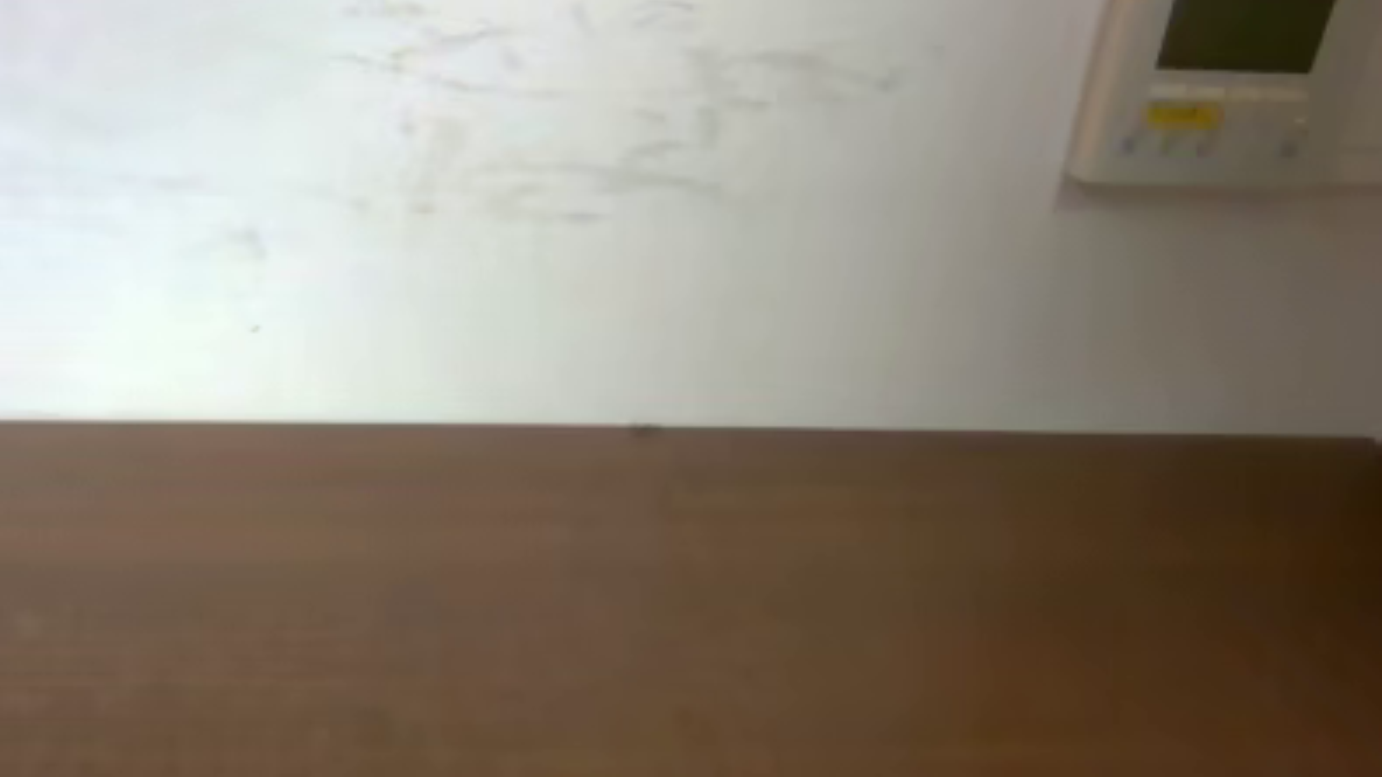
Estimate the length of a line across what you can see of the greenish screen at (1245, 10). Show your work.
Actual size: about 8.0 cm
Edges: (1170, 10), (1331, 10)
Apparent size = 1331 - 1170 = 161 px
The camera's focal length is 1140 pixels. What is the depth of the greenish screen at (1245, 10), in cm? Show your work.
Depth = focal length * actual size / apparent size = 1140 * 8.0 / 161 = 56.6 cm
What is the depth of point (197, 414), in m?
0.615
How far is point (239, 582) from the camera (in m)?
0.475
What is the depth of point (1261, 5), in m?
0.532
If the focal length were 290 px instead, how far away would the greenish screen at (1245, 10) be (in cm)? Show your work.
Depth = focal length * actual size / apparent size = 290 * 8.0 / 161 = 14.4 cm
